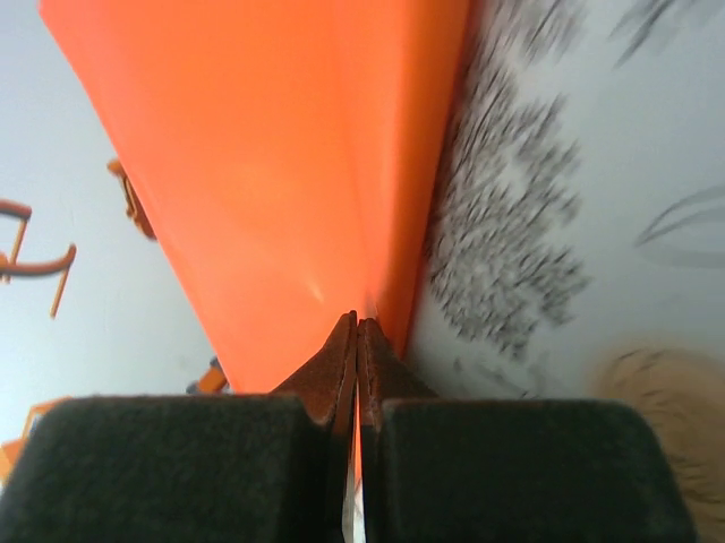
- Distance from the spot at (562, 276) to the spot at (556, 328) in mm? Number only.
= 10
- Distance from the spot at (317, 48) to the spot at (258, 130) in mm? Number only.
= 44
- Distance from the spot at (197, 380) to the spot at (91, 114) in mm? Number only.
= 407
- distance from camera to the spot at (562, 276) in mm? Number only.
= 70
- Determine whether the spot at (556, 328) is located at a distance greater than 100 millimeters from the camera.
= no
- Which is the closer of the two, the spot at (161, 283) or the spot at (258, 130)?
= spot at (258, 130)
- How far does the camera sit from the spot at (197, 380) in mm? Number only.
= 697
